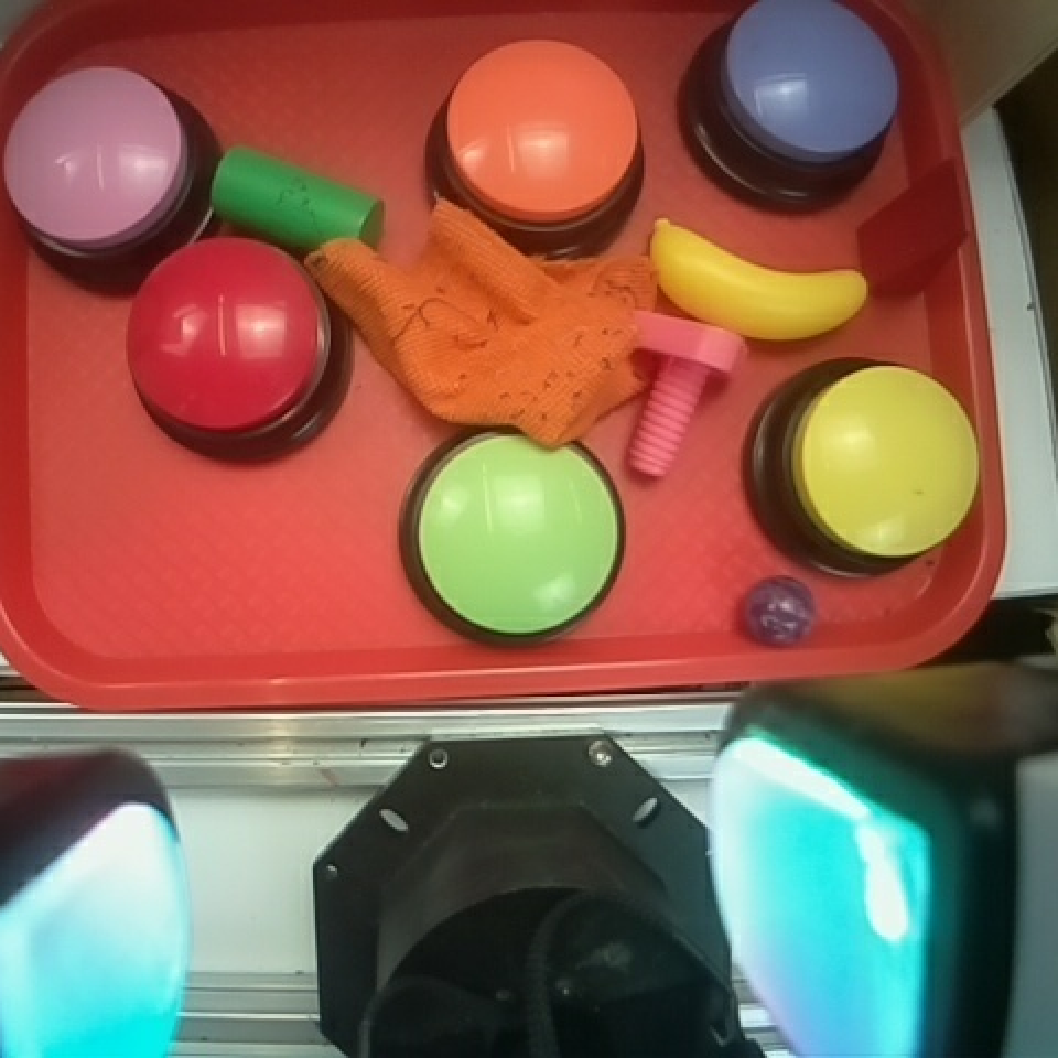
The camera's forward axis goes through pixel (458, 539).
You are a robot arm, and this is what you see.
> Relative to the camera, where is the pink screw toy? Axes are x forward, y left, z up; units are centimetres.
(26.4, -8.1, 5.5)
